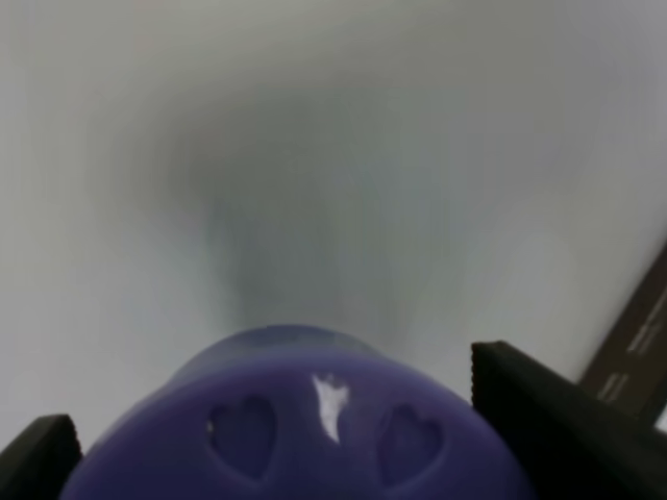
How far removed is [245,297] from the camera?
176 mm

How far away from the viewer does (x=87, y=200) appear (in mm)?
171

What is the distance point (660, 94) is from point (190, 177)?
0.448ft

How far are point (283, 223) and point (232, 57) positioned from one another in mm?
47

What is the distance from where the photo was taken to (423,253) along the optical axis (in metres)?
0.180

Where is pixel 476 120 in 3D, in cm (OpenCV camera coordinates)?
(4.1, -3.8, 17.9)

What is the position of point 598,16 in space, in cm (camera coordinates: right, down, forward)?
(7.6, -6.8, 18.0)

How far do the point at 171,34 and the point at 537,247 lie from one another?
118 mm

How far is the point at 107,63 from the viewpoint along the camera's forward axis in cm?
16.9

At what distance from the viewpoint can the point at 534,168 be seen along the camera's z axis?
181 millimetres

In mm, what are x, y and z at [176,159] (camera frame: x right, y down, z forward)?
(-42, -26, 172)

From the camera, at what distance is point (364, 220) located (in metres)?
0.178

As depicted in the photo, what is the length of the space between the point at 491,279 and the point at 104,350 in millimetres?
111

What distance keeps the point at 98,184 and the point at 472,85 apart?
0.107 m

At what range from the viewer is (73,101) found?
0.169 metres

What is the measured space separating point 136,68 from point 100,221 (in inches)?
1.67

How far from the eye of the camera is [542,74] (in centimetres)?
18.0

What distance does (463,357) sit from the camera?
0.182 meters
